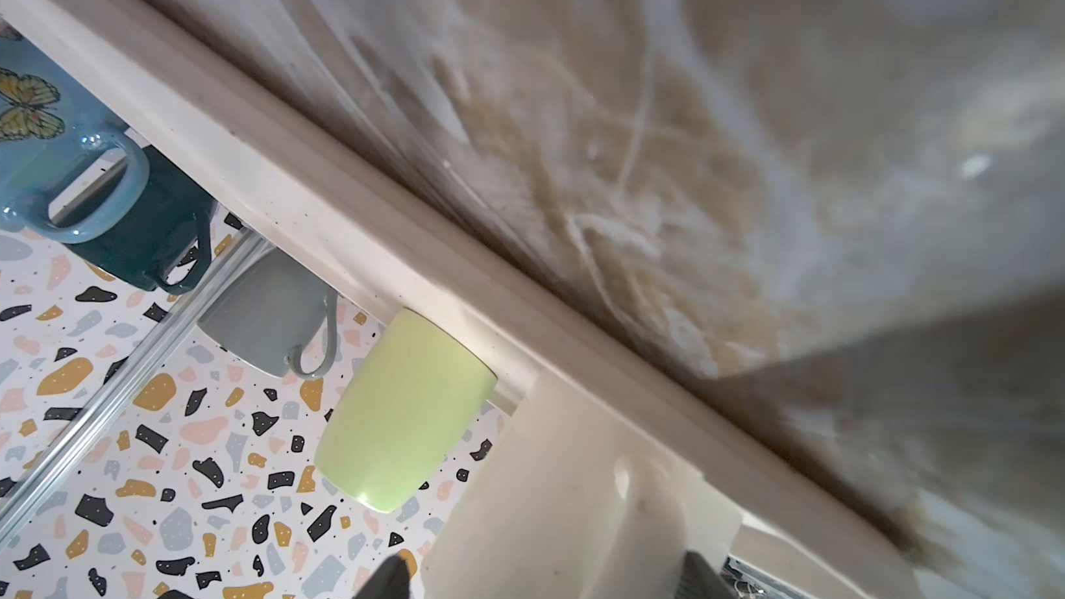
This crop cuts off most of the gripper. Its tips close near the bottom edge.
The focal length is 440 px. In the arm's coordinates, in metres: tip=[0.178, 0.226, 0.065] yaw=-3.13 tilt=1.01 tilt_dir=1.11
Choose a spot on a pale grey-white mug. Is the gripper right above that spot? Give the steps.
Pale grey-white mug: at (263, 319)
Spot straight below the gripper: (536, 577)
Error right in the image ≈ -0.261 m
Error up in the image ≈ -0.255 m (as if seen from straight overhead; perspective puts the point's pixel above the landing spot)
Image right, in the arm's axes = (cos(yaw), sin(yaw)) = (cos(-3.13), sin(-3.13)) = (-1.000, -0.012)
Image up, in the arm's axes = (-sin(yaw), cos(yaw)) = (0.012, -1.000)
Move = error right × image right + error up × image up = -0.261 × (-1.000, -0.012) + (-0.255) × (0.012, -1.000) = (0.258, 0.258) m
Goal = tip + move = (0.178, 0.226) + (0.258, 0.258) = (0.436, 0.484) m
Length of the move = √(0.258² + 0.258²) = 0.365 m
Lined up (within 0.02 m)? 0.365 ≥ 0.02, so no
